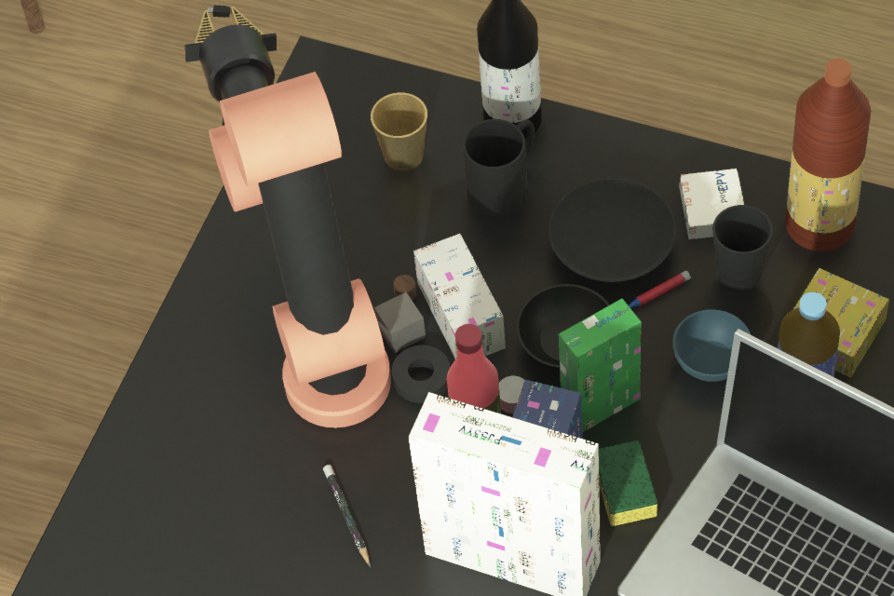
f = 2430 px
What distance is the marker at (660, 289) from the camera at? (in meters) -> 3.03m
Depth of the cup at (400, 129) from the viewer? (in meters) -> 3.18m
Looking at this photo, is the bowl at (706, 344) or the surface at (196, 97) farther from where the picture was taken? -> the surface at (196, 97)
Distance of the cup at (400, 129) relative to the bowl at (706, 344)? (in meters) -> 0.50m
Say the depth of the surface at (618, 363). (in meters) -> 2.86m
